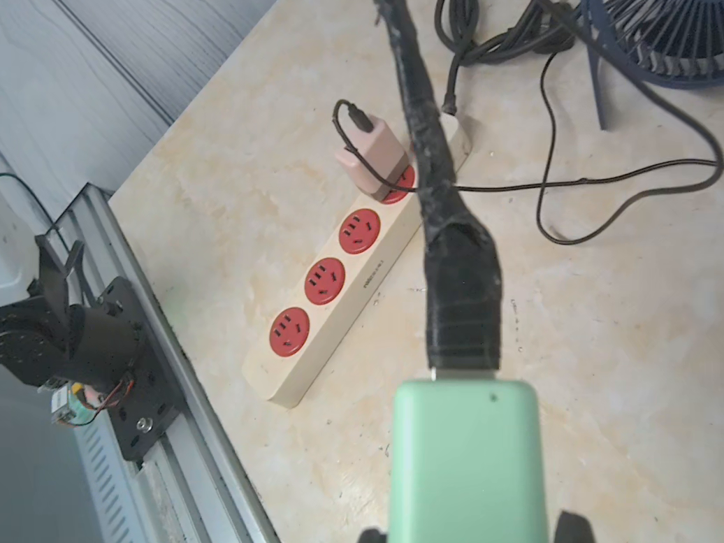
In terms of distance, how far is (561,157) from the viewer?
32.3cm

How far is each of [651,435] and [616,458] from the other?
0.072 feet

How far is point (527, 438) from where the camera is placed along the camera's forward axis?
2.91 inches

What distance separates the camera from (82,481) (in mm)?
464

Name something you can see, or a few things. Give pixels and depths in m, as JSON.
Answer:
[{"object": "pink adapter", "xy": [371, 151], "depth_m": 0.327}, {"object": "mint-green plug adapter", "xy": [466, 474], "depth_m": 0.073}, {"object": "cream power strip", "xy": [381, 265], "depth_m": 0.364}]

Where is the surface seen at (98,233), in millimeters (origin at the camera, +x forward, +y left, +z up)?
(590, 307, 43)

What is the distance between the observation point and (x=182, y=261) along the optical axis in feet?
1.69

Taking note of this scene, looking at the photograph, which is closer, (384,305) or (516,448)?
(516,448)

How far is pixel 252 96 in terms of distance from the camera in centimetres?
56.2

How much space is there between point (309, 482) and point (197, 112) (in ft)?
1.50

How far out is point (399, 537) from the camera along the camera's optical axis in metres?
0.07

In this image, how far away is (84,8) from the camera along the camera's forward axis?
65.5cm

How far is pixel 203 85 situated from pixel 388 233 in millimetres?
436

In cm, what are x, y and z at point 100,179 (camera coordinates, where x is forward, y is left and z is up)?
(68.3, 35.4, 11.7)

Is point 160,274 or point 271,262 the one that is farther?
point 160,274

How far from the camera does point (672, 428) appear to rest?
0.23 meters

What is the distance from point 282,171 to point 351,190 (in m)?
0.10
